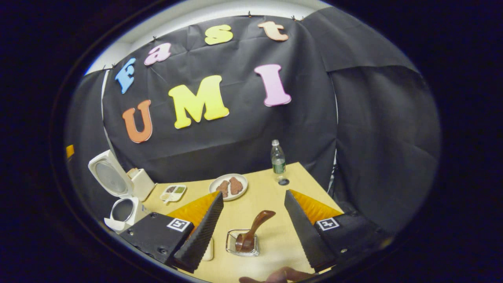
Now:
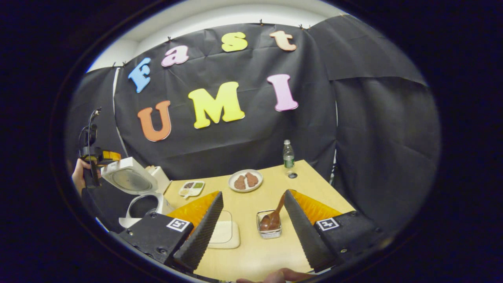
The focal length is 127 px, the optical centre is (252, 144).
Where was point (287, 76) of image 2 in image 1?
[278, 66]
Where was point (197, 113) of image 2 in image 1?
[177, 111]
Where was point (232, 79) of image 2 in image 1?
[215, 72]
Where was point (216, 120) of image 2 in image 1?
[197, 119]
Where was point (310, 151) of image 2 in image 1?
[308, 151]
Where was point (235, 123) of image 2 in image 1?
[218, 121]
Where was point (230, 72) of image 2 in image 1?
[213, 65]
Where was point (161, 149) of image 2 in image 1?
[145, 151]
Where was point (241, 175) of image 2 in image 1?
[225, 181]
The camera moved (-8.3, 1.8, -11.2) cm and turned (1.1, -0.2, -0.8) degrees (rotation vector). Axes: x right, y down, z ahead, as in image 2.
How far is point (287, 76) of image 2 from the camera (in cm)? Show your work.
Match in image 1: (278, 66)
Lens distortion: too large to triangulate
Depth ≈ 79.2 cm
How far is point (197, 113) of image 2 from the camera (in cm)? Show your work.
Match in image 1: (177, 111)
Lens distortion: too large to triangulate
Depth ≈ 80.8 cm
